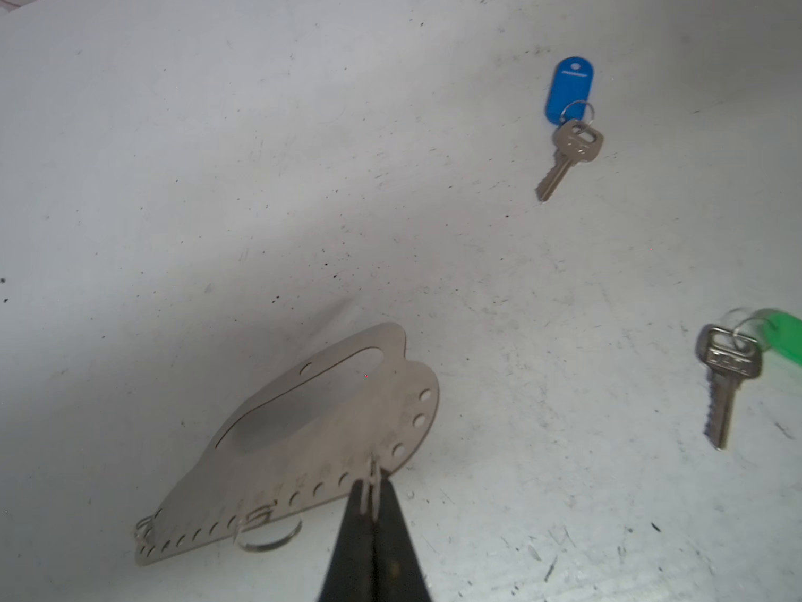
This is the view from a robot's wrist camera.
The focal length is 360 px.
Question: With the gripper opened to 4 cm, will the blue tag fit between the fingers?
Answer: Yes.

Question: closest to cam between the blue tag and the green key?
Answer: green key

